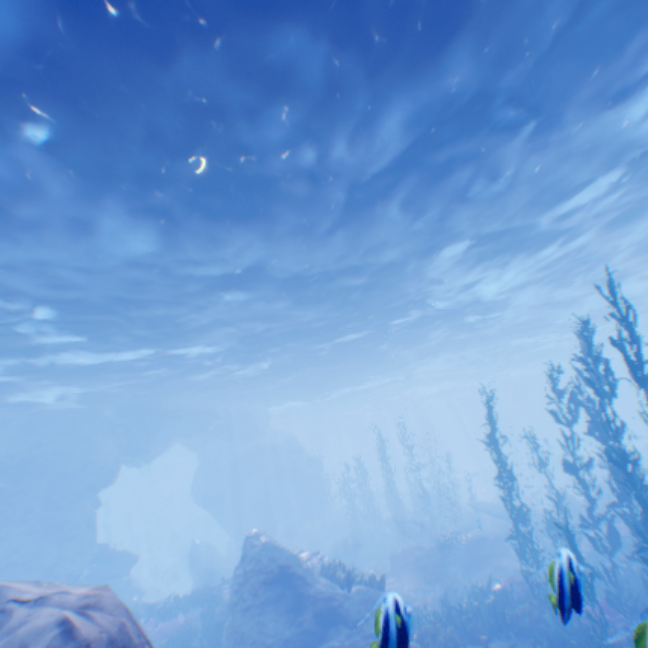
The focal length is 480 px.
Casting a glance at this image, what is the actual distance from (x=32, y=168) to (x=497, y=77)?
9145 mm

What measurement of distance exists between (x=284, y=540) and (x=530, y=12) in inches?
1340

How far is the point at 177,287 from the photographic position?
52.1ft

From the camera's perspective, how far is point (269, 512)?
3600 cm

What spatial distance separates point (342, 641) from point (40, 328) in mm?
13597

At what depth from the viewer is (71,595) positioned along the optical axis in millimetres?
5343

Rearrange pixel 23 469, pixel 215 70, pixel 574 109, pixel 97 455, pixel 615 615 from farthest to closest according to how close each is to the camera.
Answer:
1. pixel 97 455
2. pixel 23 469
3. pixel 615 615
4. pixel 574 109
5. pixel 215 70

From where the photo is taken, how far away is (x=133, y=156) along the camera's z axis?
32.4 feet

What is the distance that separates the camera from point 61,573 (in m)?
24.2

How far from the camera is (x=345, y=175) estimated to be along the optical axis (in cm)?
1188

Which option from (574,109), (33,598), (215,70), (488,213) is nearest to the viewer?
(33,598)

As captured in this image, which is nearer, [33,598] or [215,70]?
[33,598]

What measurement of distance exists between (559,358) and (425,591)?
4494cm

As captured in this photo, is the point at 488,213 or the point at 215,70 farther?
the point at 488,213

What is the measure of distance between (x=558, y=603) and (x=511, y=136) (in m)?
10.8

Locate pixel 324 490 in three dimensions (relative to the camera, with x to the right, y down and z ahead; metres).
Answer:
(0.10, 13.54, 38.37)

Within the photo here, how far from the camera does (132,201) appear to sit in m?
11.2

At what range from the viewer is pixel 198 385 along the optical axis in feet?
96.8

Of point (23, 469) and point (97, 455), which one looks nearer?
point (23, 469)

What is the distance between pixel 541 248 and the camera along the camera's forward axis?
19385mm

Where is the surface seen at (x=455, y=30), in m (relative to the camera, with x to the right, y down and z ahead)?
(2.28, -4.98, 8.49)

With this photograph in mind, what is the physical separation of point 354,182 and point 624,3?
6181 millimetres

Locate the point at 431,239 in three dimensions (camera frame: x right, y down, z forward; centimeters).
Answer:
(367, -281, 1635)
